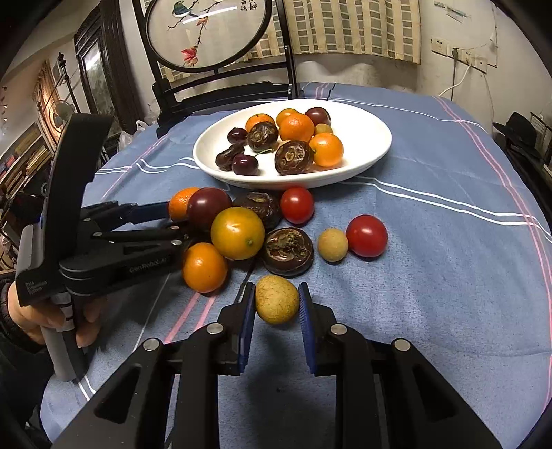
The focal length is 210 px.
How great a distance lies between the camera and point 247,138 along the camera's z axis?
0.25 m

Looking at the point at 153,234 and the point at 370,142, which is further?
the point at 370,142

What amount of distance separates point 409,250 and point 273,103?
1.066ft

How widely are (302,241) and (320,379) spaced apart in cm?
9.2

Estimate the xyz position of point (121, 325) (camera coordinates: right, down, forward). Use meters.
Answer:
(-0.137, 0.079, 0.137)

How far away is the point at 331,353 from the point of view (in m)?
0.07

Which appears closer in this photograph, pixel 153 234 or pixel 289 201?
pixel 153 234

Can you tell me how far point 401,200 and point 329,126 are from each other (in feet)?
0.44

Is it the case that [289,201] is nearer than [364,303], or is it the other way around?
[364,303]

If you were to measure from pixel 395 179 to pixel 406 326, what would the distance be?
0.522 ft

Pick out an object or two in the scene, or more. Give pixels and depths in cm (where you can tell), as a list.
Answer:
- dark wooden chair (230, 94): 40.0 cm
- white plate (379, 137): 22.1 cm
- orange (204, 267): 13.3 cm
- yellowish longan (276, 299): 10.9 cm
- water chestnut (288, 251)

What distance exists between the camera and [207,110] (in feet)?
1.55

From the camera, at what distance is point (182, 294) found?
15.3 cm

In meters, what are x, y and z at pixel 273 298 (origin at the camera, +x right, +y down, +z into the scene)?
(-0.002, 0.033, 0.109)

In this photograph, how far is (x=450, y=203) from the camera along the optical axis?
0.17 meters

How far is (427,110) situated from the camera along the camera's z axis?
13.29 inches

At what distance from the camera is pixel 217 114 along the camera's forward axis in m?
0.43

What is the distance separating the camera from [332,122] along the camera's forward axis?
11.49 inches
